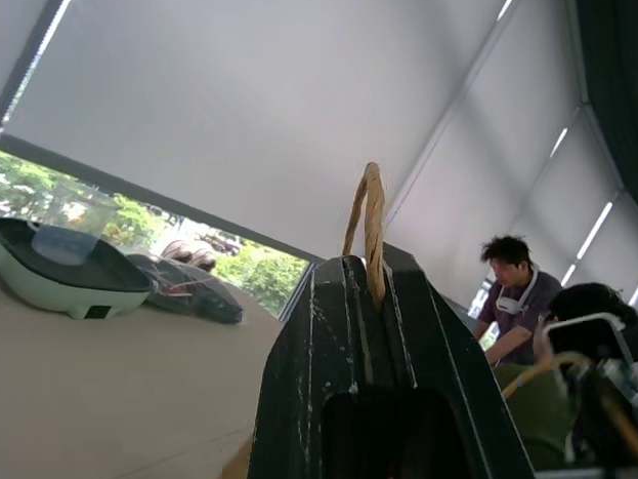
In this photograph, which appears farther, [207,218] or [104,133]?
[207,218]

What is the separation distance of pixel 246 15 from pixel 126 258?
23.68 inches

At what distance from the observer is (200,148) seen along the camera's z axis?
94.1cm

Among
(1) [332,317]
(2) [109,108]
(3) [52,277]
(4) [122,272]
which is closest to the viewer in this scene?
(1) [332,317]

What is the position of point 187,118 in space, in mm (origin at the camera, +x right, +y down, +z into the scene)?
(-286, -265, 886)

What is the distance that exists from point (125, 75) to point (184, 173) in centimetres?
25.2

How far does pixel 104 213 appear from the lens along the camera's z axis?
558mm

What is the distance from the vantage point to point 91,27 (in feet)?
2.20

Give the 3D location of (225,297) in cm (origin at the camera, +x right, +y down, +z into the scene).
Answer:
(-16.6, 10.4, 72.8)

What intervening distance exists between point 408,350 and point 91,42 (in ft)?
2.68

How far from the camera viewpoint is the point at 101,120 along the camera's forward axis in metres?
0.76

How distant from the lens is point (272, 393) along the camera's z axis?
61 mm

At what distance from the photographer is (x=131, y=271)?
0.61 meters

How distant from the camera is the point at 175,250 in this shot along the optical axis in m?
1.25

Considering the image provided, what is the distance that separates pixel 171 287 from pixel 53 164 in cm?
33.9

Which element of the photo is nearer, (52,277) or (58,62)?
(52,277)

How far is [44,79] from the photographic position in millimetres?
659

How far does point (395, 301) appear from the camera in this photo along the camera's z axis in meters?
0.07

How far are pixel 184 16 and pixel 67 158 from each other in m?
0.35

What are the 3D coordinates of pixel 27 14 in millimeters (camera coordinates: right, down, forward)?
(-416, -320, 576)

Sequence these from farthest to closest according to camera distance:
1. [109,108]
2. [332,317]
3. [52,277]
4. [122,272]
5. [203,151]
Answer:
[203,151] → [109,108] → [122,272] → [52,277] → [332,317]

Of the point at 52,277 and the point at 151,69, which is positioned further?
the point at 151,69
